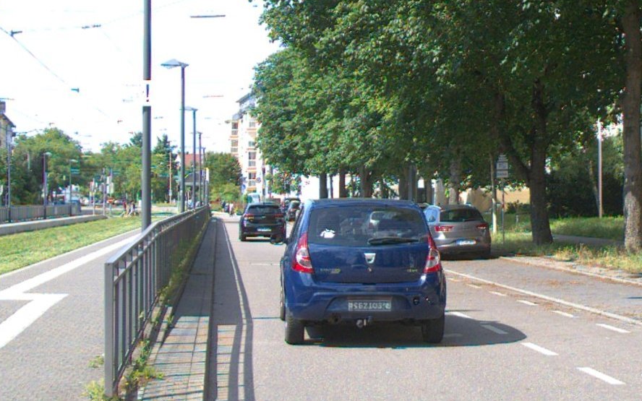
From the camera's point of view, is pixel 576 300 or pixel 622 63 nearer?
pixel 576 300

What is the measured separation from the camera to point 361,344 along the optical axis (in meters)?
12.3

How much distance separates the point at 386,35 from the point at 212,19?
17.0 m

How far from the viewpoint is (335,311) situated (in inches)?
458

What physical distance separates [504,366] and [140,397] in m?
3.53

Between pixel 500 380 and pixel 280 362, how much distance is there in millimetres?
2254

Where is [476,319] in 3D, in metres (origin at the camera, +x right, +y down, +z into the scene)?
(2.00, 1.47, 14.98)

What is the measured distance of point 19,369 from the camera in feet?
32.6

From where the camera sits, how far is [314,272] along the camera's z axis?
1169 centimetres

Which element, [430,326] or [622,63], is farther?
[622,63]

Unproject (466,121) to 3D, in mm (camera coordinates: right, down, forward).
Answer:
(4142, -2167, 33121)

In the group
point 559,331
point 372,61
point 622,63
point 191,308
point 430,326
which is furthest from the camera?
point 372,61

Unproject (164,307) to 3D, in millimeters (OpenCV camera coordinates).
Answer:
(-1815, 1191, 14038)

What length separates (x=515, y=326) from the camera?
14.1m

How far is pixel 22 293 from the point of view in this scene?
615 inches

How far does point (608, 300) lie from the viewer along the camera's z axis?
17506 millimetres

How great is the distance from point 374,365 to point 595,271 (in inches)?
544

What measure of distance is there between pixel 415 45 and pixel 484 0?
385 cm

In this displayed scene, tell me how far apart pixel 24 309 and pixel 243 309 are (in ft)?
12.4

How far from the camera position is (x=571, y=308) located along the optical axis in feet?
54.6

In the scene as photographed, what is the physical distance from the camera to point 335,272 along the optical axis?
1161 cm

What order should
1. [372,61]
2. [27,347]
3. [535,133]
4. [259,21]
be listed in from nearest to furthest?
[27,347]
[372,61]
[259,21]
[535,133]

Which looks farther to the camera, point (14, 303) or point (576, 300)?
point (576, 300)
